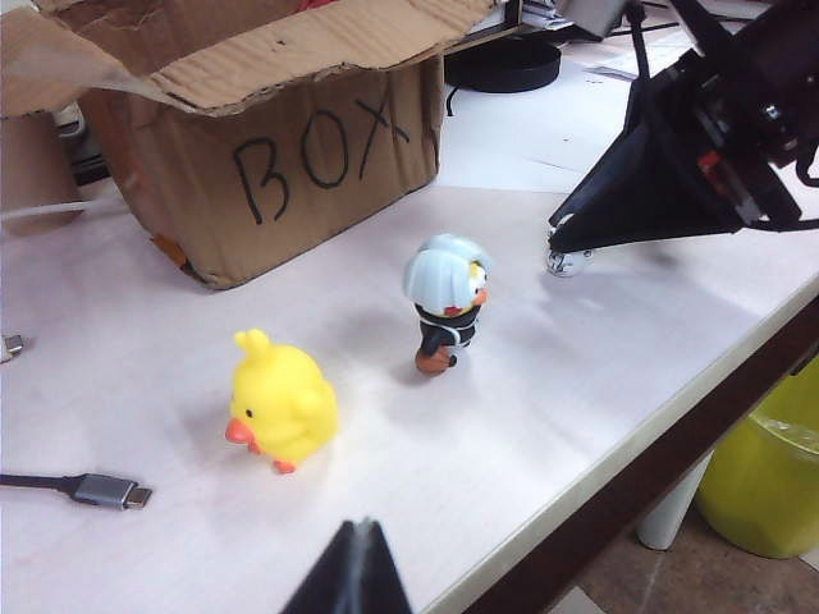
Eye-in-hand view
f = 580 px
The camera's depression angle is 40 degrees.
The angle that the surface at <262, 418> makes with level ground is 74 degrees.
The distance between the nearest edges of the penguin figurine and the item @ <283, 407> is 4.2 cm.
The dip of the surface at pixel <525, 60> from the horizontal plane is 6 degrees.
